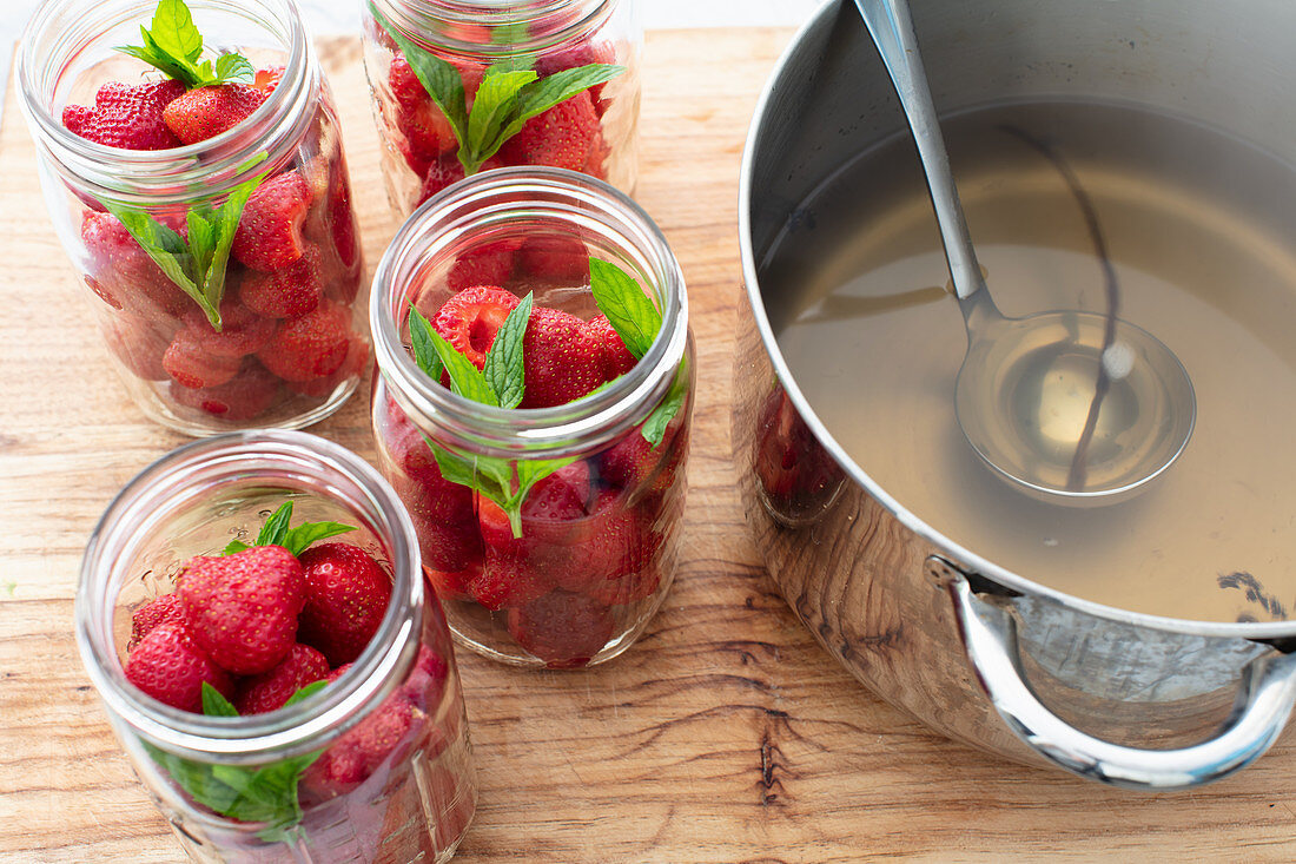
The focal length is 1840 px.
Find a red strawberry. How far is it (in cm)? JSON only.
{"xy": [431, 503], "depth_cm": 50.6}
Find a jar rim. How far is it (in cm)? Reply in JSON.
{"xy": [298, 714], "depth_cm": 43.7}
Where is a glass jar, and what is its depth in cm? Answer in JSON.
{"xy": [561, 446], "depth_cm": 46.9}
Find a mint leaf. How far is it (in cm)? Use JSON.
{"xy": [509, 357], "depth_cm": 48.6}
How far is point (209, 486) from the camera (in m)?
0.489
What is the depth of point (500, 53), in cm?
54.3
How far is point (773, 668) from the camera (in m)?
0.560
